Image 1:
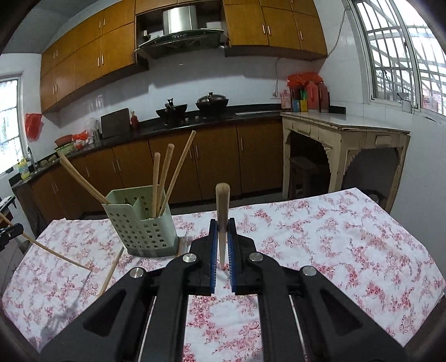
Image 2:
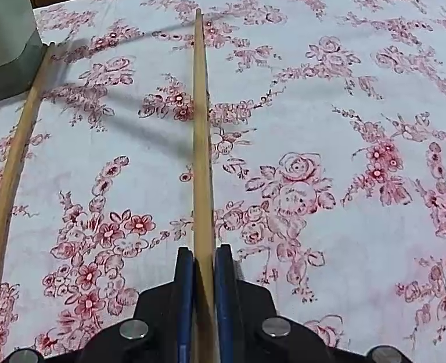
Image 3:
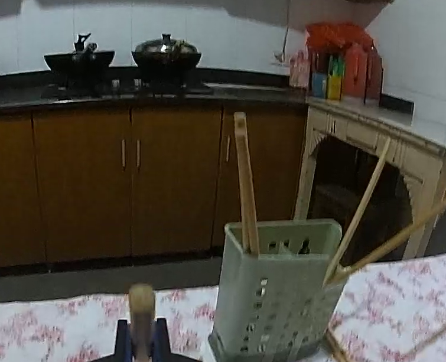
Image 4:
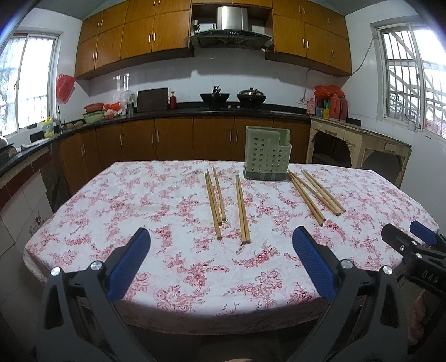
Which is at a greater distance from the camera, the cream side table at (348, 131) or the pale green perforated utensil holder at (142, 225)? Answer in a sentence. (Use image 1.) Of the cream side table at (348, 131) and the pale green perforated utensil holder at (142, 225), the more distant from the viewpoint is the cream side table.
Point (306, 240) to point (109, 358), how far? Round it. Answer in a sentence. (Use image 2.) Going straight from point (306, 240) to point (109, 358) covers 9 cm.
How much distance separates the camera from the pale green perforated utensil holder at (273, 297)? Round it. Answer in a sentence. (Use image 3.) Relative to the camera, the pale green perforated utensil holder at (273, 297) sits at a depth of 32 cm.
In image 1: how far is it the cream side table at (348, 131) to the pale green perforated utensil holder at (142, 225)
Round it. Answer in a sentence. As the crow flies, the cream side table at (348, 131) to the pale green perforated utensil holder at (142, 225) is 86 cm.
